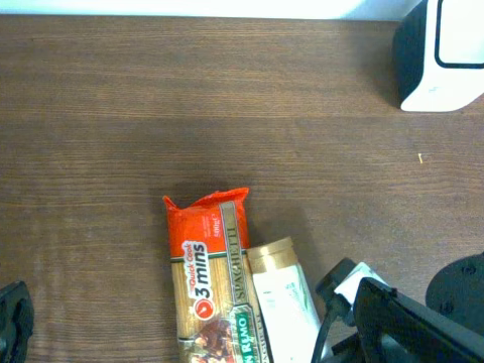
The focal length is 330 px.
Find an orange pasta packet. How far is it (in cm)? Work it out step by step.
Location: (220, 331)
Edges: (174, 283), (250, 275)
Apparent span = √((250 − 174)² + (283 − 275)²) = 76 px
Real span ≈ 7.6 cm
Distance from the camera = focal length × real span ÷ apparent span = 330 × 7.6 ÷ 76 = 33.0 cm
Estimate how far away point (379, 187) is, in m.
0.40
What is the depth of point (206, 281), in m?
0.32
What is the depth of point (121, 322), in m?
0.34
